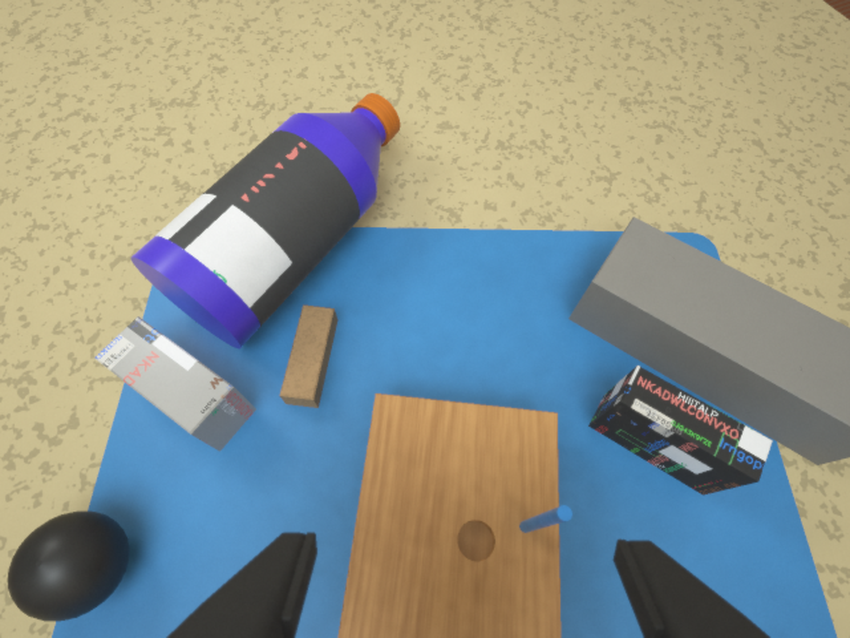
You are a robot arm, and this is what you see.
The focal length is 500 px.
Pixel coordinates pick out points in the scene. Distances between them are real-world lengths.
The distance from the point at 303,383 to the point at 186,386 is 5 cm.
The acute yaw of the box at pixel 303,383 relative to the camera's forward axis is 4 deg.
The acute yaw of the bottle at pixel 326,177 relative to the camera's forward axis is 31 deg.
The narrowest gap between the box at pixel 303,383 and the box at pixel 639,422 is 15 cm.
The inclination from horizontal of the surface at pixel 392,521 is 0 deg.
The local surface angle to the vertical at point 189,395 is 90 deg.
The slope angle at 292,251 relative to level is 66 deg.
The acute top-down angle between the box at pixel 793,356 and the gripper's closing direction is 34 deg.
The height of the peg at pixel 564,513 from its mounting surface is 6 cm.
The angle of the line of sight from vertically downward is 26 deg.
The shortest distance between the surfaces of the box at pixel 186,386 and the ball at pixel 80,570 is 5 cm.
